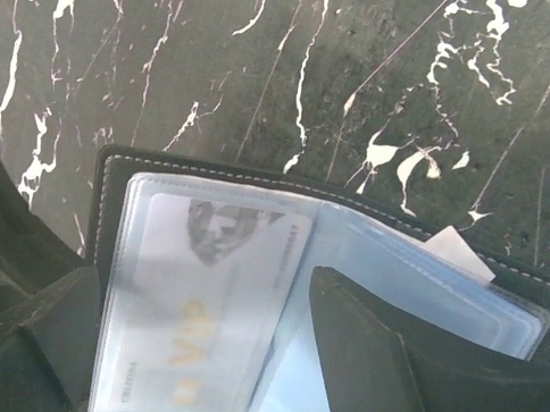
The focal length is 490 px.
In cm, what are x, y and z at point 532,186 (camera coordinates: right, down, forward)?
(6.9, -0.5, 14.4)

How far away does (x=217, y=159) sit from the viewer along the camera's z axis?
19.6cm

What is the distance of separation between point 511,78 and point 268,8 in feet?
0.273

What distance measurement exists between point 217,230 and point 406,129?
0.066 m

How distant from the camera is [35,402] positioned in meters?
0.091

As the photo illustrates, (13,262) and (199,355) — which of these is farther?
(199,355)

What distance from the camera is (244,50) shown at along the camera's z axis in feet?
0.606

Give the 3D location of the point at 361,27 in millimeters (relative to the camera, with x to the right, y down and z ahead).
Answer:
(27, -57, 162)

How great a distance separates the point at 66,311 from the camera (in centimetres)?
11.1

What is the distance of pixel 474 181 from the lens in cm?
15.1

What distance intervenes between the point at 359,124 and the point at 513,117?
0.142 feet

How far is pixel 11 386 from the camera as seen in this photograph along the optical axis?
7.9 cm

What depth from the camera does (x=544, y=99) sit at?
0.459 feet

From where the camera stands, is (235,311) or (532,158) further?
(235,311)

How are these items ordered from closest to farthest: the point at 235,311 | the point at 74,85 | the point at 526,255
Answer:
the point at 526,255
the point at 235,311
the point at 74,85

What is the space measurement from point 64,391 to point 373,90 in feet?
0.410

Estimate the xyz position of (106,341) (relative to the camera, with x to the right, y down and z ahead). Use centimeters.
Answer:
(-5.7, 4.6, 16.0)

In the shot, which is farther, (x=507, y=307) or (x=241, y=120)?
(x=241, y=120)

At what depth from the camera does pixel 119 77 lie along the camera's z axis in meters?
0.220

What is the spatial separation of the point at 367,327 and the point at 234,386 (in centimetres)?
10.4

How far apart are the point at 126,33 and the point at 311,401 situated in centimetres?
17.0

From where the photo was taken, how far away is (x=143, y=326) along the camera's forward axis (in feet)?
0.534

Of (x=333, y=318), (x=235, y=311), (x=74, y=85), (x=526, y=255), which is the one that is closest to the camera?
(x=333, y=318)
